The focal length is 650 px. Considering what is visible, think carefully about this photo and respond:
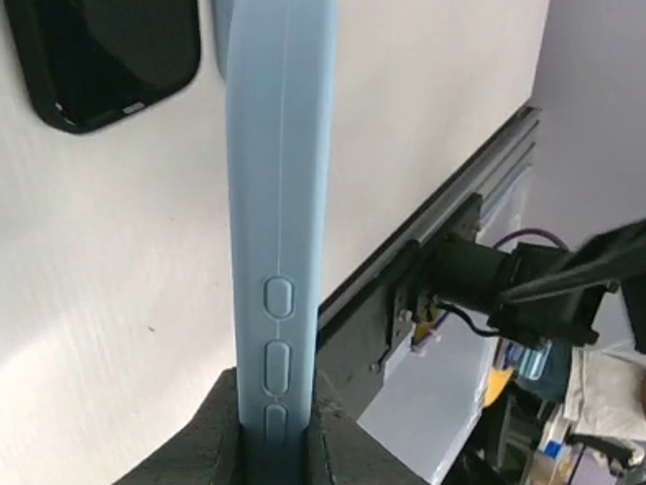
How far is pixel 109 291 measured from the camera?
26.9 cm

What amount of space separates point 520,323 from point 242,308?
506mm

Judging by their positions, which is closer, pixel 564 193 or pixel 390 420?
pixel 390 420

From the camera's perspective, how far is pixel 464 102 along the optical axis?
594mm

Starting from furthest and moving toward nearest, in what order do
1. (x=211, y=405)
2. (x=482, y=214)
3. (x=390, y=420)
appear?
(x=482, y=214) → (x=390, y=420) → (x=211, y=405)

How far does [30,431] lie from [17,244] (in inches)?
3.30

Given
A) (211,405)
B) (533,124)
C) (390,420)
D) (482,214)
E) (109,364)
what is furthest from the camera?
(533,124)

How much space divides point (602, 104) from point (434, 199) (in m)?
0.305

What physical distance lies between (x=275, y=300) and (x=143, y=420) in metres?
0.253

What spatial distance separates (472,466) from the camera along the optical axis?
2169 mm

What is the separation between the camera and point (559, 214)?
34.51 inches

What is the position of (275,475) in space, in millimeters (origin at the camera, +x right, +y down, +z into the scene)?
(-8, 40, 106)

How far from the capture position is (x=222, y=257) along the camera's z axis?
33.4cm

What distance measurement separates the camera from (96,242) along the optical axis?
0.255 metres

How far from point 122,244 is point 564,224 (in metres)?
0.732

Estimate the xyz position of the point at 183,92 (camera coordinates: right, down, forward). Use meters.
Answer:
(-0.060, -0.063, 0.277)

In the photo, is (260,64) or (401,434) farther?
(401,434)

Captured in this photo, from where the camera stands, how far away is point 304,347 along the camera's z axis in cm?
9.5

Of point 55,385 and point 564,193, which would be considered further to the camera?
point 564,193

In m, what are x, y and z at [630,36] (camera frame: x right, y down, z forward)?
(0.326, -0.217, 0.732)

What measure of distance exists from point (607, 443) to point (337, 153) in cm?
261.6

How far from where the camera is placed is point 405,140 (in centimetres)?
50.0

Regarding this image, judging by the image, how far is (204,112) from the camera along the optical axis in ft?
0.957
